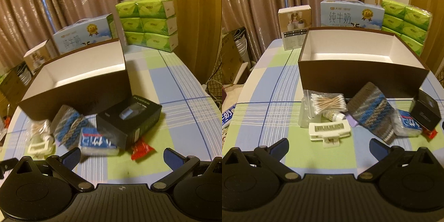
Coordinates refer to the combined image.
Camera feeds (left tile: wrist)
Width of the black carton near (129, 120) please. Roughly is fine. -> 8 centimetres
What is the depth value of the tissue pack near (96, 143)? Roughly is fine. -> 25 centimetres
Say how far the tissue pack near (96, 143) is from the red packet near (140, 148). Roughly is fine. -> 9 centimetres
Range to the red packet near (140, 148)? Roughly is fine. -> 24 centimetres
